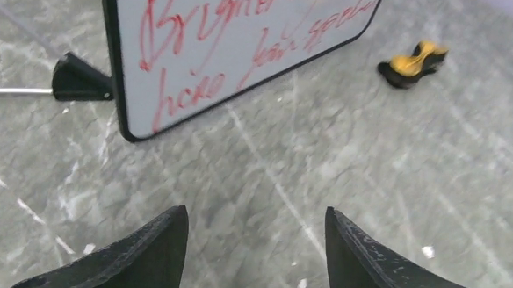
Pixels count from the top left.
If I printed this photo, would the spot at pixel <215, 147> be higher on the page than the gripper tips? Yes.
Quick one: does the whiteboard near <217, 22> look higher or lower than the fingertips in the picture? In the picture, the whiteboard near <217, 22> appears higher than the fingertips.
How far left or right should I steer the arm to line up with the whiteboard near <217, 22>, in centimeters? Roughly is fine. Compared with the fingertips, the whiteboard near <217, 22> sits off to the side by 3 cm left.
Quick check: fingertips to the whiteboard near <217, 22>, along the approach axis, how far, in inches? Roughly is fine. Projected onto the approach axis, the distance from the fingertips to the whiteboard near <217, 22> comes to 6 in.
